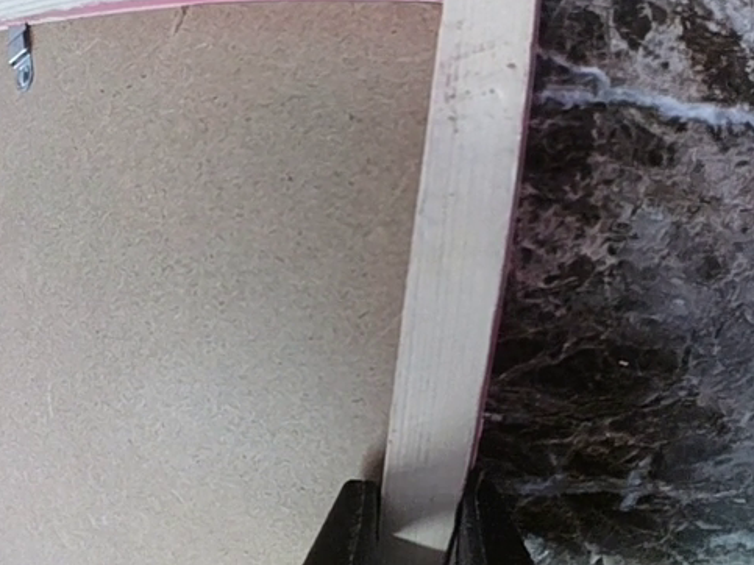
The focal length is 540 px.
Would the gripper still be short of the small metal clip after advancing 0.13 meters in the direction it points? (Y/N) N
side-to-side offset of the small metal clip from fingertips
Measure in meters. 0.110 meters left
